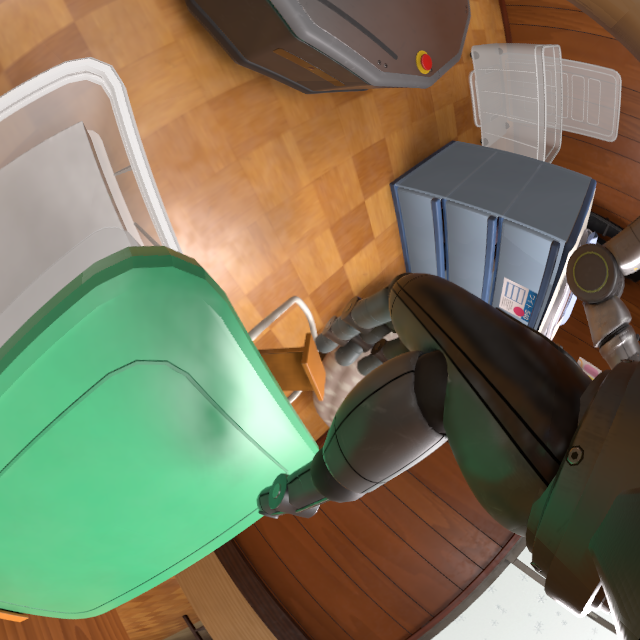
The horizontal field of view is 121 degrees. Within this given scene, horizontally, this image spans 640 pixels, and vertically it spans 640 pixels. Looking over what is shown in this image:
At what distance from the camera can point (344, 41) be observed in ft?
0.96

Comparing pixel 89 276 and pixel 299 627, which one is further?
pixel 299 627

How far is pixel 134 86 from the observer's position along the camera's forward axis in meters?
0.34

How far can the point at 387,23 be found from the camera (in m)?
0.30

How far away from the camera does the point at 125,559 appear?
0.15 metres

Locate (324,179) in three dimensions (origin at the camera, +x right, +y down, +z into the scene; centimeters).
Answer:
(1.1, -34.9, 70.0)

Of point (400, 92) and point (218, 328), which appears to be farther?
point (400, 92)

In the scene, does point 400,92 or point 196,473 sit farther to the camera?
point 400,92

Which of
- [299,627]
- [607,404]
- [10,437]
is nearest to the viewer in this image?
[607,404]

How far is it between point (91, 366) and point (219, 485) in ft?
0.42

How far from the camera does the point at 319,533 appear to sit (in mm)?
1038

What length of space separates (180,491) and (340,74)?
547mm

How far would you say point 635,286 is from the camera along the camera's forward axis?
1.11 meters

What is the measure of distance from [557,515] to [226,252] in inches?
26.45

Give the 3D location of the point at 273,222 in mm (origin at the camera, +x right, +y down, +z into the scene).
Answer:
(-107, -225, 672)

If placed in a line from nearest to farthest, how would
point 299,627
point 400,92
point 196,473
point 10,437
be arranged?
point 10,437, point 196,473, point 400,92, point 299,627

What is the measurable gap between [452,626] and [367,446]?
1.36 m

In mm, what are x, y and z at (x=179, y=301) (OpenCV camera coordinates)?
(-53, -7, 107)

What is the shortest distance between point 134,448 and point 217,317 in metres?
0.08

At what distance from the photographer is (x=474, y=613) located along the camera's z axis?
663 mm

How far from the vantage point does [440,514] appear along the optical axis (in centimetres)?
94.4

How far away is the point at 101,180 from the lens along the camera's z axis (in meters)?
0.22

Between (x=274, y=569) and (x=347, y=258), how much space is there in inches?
50.04
